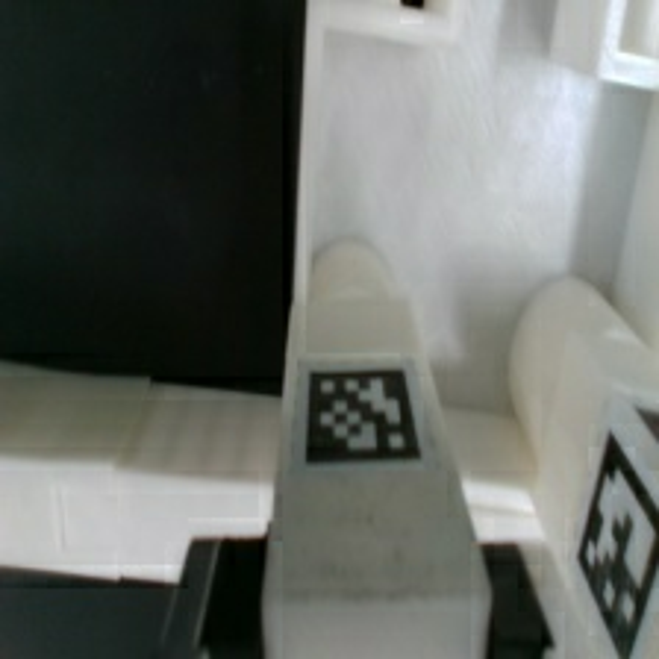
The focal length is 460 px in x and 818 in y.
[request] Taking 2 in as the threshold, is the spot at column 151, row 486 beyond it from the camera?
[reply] yes
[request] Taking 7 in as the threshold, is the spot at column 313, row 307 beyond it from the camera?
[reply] no
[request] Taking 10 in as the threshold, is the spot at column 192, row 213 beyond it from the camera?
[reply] no
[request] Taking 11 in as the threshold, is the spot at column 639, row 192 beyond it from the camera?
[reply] no
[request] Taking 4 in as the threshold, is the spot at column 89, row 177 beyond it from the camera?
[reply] yes
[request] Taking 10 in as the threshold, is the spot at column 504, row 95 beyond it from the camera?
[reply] no
